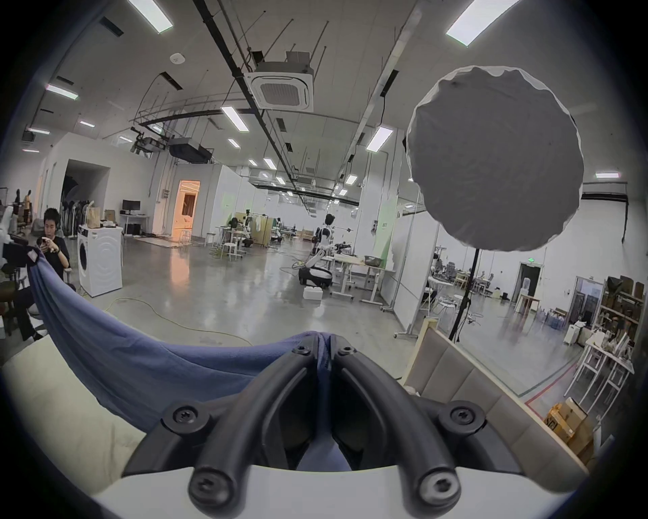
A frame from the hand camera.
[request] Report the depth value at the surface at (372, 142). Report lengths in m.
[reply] 3.76 metres
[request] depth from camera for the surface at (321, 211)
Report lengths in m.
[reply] 6.98 metres
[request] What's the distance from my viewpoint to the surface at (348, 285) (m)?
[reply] 4.48 metres
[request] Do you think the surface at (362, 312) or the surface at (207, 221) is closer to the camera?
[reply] The surface at (362, 312)
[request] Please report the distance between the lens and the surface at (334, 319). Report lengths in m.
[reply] 2.65 metres
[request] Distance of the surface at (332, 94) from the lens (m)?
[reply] 3.85 metres
